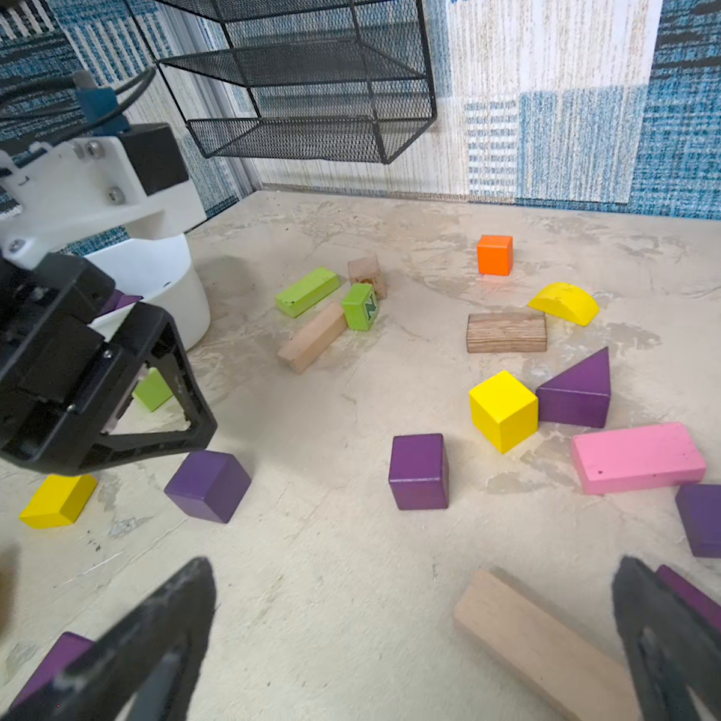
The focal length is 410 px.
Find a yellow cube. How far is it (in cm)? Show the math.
Pixel: (503, 404)
Opposite edges: (478, 428), (530, 391)
Span in the image = sqrt((530 - 478)^2 + (428 - 391)^2) = 64 px
Real span ≈ 3.8 cm
Distance from the camera = focal length * real span / span in the image = 410 * 3.8 / 64 = 24.3 cm
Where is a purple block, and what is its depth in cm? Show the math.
Pixel: (419, 469)
Opposite edges: (389, 472), (447, 471)
Span in the image = sqrt((447 - 389)^2 + (472 - 471)^2) = 58 px
Real span ≈ 3.2 cm
Distance from the camera = focal length * real span / span in the image = 410 * 3.2 / 58 = 22.6 cm
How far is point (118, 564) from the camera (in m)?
0.245
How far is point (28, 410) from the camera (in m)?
0.138
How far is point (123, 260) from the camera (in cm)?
44.6
